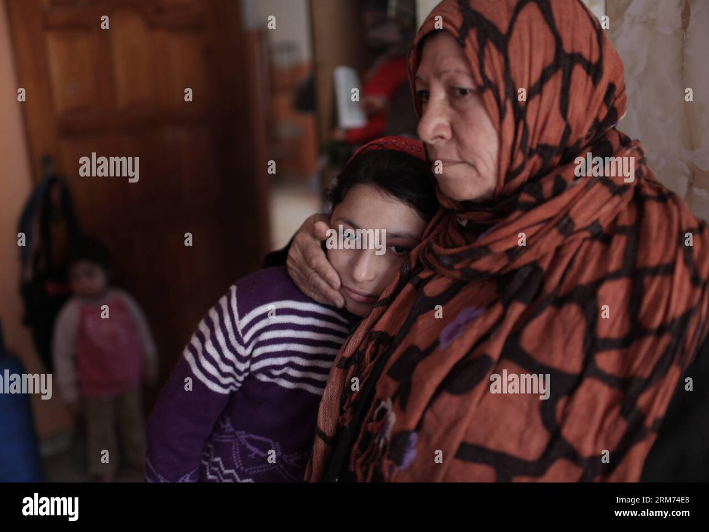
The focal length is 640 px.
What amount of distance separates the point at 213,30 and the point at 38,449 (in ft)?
7.35

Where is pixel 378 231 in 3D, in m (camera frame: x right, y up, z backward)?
(0.04, 0.06, -1.12)

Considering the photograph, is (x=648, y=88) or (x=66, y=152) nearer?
(x=648, y=88)

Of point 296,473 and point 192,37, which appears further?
point 192,37

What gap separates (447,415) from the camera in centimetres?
89

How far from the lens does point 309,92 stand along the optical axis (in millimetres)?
3075

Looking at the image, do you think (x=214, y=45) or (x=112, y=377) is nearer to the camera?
(x=112, y=377)

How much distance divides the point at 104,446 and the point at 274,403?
6.88 ft

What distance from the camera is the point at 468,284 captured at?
1.01 meters

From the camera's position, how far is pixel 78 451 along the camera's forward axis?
313 centimetres

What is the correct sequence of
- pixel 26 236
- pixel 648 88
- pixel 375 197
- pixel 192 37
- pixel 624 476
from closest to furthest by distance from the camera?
pixel 624 476
pixel 375 197
pixel 648 88
pixel 26 236
pixel 192 37

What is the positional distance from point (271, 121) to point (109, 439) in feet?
11.2

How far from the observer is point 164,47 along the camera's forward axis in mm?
3244

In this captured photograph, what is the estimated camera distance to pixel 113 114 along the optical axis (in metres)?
3.11

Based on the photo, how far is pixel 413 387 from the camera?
929 millimetres

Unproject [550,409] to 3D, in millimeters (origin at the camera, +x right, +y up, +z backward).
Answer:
(266, -194, -862)

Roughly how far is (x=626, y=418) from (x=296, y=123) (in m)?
5.25

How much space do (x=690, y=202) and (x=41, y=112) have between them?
2.68 meters

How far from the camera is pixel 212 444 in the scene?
1.26 metres

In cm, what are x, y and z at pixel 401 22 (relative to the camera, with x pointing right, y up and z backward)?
(16, 83, -216)

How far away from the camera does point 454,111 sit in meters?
0.96

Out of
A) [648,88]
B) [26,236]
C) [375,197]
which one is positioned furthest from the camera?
[26,236]

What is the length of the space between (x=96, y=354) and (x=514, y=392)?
2416 mm
